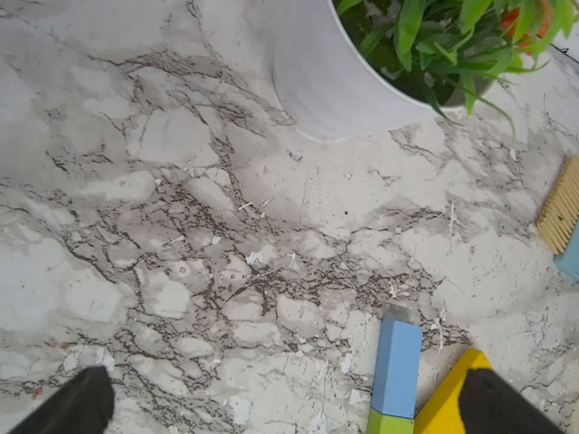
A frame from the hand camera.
Input: Do we move right or left to line up with the yellow bar located at x=437, y=424? Answer in a sentence.
Output: I'm going with right.
Input: Do we move right or left to line up with the white plant pot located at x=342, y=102? Answer in a sentence.
Output: I'm going with right.
Input: Question for the scene: gripper goes 8 centimeters ahead in its facing direction — is the white plant pot still beyond it? (Y/N)
Output: Y.
Input: Along the approach direction, how far is the yellow bar located at x=437, y=424 past the fingertips? Use cm. Tell me briefly.
Output: Still 10.6 centimeters.
Input: up or down, gripper frame, gripper line to the yellow bar located at x=437, y=424, how far
Use cm. Answer in a sentence.
Output: Jog 19.5 centimeters down.
